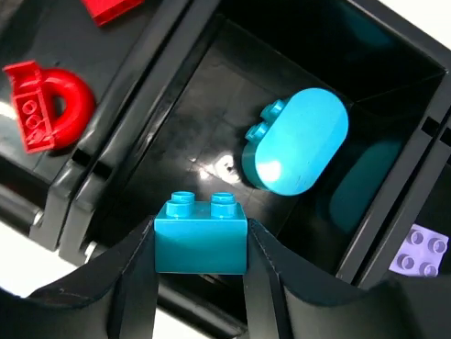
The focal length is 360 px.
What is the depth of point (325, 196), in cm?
19.9
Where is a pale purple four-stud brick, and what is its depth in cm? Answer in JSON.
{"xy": [421, 251], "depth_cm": 21.6}
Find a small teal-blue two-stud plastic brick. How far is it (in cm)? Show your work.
Location: (199, 247)
Opposite edges: (155, 232), (246, 234)
Size in the image = √((246 - 155)² + (234 - 232)²) = 91 px
Real size ≈ 3.2 cm
Distance from the camera = focal length · real size / size in the image = 360 · 3.2 / 91 = 12.7 cm
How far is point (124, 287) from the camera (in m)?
0.081
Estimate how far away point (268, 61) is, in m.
0.225
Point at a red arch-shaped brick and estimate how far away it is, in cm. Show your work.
Location: (49, 105)
Opposite edges: (45, 68), (65, 147)
Size in the image = √((65 - 45)² + (147 - 68)²) = 81 px
Real size ≈ 4.6 cm
Distance from the camera = focal length · real size / size in the image = 360 · 4.6 / 81 = 20.4 cm
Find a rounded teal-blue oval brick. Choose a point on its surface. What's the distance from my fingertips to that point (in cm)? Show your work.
Where the fingertips would meet: at (200, 224), depth ≈ 14.9 cm
Rounded teal-blue oval brick: at (300, 139), depth ≈ 19.0 cm
Forward = object depth - fingertip depth = 19.0 - 14.9 = 4.1 cm
Right of the fingertips ≈ 5.2 cm
Down from the fingertips ≈ -3.9 cm
Distance = √(forward² + right² + down²) = √(4.1² + 5.2² + (-3.9)²) = 7.7 cm
